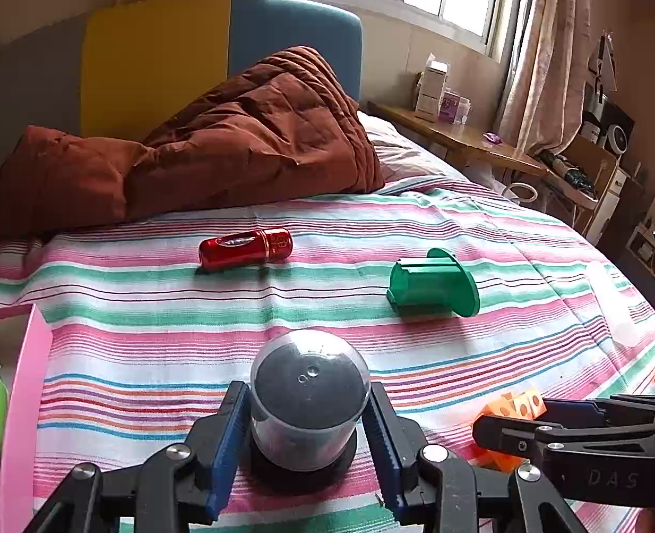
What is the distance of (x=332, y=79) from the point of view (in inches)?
18.24

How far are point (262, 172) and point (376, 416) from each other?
0.887ft

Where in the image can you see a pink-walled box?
[24, 411]

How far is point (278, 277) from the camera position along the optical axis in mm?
245

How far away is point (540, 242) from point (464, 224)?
158mm

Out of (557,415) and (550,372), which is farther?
(550,372)

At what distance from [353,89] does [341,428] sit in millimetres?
918

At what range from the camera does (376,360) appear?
0.20 metres

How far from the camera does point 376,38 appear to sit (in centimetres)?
102.3

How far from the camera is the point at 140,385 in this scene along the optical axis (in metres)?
0.15

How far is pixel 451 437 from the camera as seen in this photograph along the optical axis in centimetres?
15.9

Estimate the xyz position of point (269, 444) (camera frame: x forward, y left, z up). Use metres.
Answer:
(0.106, 0.021, -0.065)

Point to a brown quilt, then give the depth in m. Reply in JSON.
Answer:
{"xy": [223, 144], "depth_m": 0.292}

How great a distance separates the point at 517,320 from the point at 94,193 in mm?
397

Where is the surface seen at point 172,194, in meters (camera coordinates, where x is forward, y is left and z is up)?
(0.273, 0.142, 0.070)

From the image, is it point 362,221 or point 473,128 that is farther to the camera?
point 473,128

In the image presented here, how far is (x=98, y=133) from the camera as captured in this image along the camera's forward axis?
60.9cm

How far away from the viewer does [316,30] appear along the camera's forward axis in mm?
716

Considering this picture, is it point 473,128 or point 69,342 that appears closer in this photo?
point 69,342

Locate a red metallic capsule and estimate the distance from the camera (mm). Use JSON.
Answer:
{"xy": [247, 248], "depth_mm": 235}
